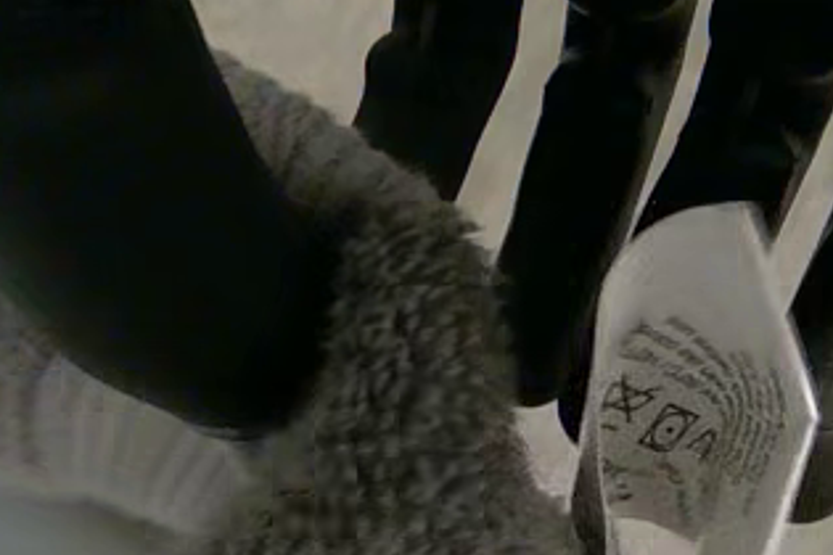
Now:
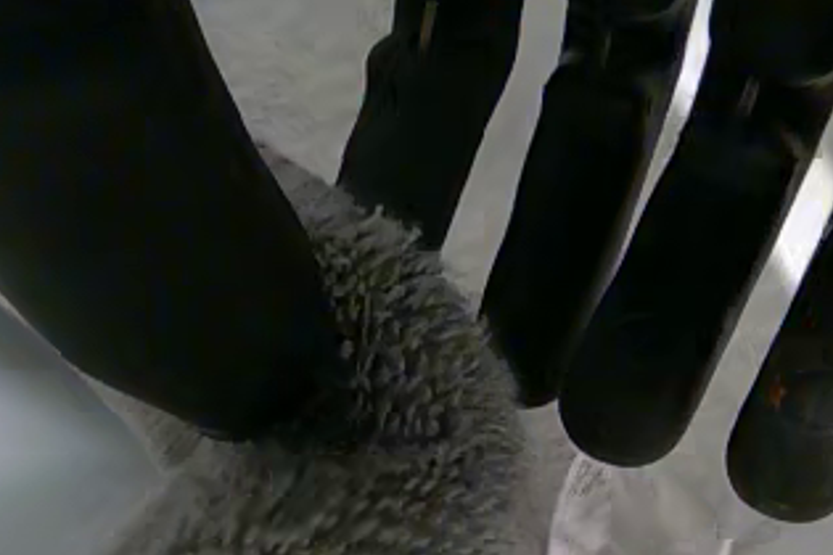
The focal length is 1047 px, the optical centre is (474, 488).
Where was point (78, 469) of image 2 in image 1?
out of view
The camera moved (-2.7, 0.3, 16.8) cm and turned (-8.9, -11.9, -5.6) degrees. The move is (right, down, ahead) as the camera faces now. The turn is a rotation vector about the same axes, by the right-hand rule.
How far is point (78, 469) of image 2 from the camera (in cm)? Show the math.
Same point in image 1: out of view, so can't triangulate
Estimated depth ≈ 17.6 cm
